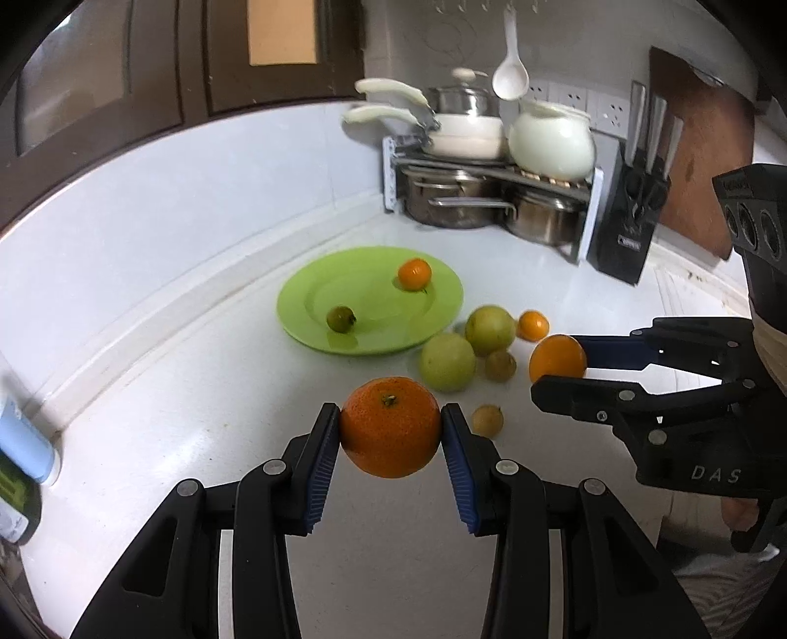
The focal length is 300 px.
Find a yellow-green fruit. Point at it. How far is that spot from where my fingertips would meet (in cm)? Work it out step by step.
Where the fingertips would meet: pixel (389, 411), depth ≈ 13.1 cm
Yellow-green fruit: pixel (490, 329), depth ≈ 26.2 cm
Ahead = object depth - fingertip depth = 26.2 - 13.1 = 13.1 cm
Right of the fingertips ≈ 9.1 cm
Down from the fingertips ≈ -3.8 cm
Total distance = sqrt(ahead^2 + right^2 + down^2) = sqrt(13.1^2 + 9.1^2 + (-3.8)^2) = 16.4 cm
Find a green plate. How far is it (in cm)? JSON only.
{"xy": [356, 278], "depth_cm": 40.0}
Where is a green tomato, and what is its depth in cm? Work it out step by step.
Pixel: (446, 356)
Opposite edges: (447, 333), (447, 392)
Size in the image = 392 - 333 = 59 px
Real size ≈ 5.0 cm
Depth = focal length * real size / size in the image = 300 * 5.0 / 59 = 25.4 cm
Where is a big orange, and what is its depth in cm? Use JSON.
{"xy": [389, 424], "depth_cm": 10.3}
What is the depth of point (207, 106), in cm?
28.9
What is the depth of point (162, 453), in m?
0.204
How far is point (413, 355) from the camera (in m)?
0.294
